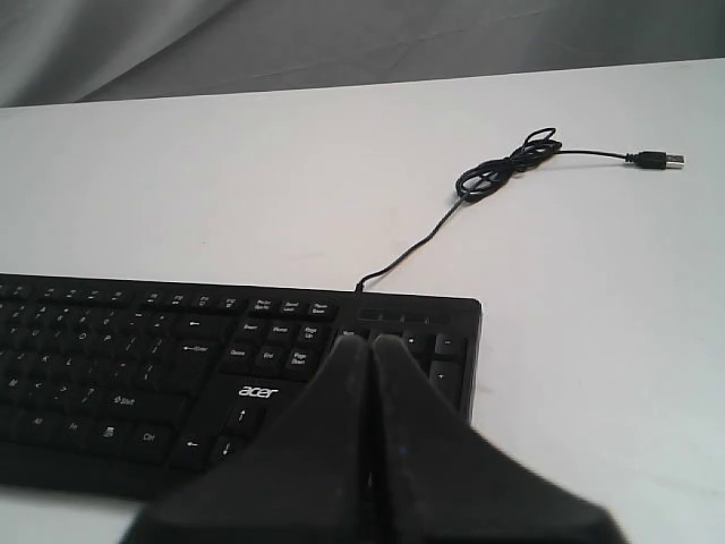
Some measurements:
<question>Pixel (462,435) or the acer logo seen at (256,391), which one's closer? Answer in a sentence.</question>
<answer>That would be pixel (462,435).</answer>
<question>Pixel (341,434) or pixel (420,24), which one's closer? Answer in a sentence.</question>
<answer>That would be pixel (341,434).</answer>
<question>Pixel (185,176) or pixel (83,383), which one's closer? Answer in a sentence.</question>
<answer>That would be pixel (83,383).</answer>
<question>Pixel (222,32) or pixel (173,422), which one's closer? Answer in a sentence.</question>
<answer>That would be pixel (173,422).</answer>
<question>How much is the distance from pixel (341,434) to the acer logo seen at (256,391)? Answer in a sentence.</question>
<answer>I'd say 24.4 cm.</answer>
